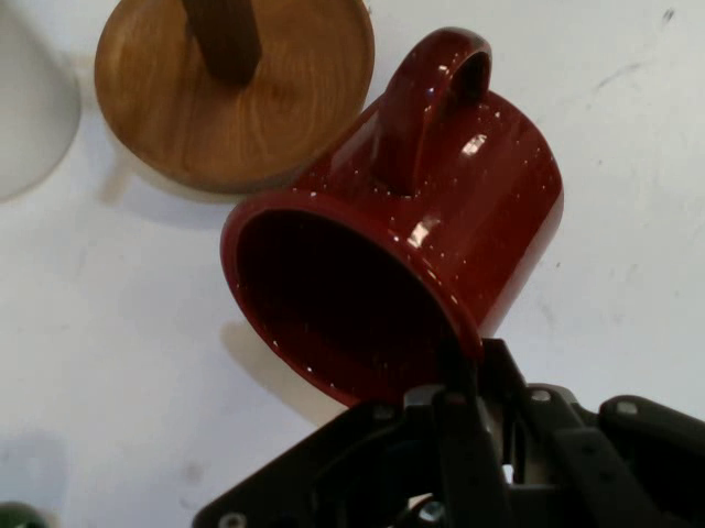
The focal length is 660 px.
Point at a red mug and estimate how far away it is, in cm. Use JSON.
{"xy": [402, 246], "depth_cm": 16.1}
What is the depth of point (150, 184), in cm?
34.5
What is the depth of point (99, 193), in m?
0.34
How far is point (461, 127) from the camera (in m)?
0.19
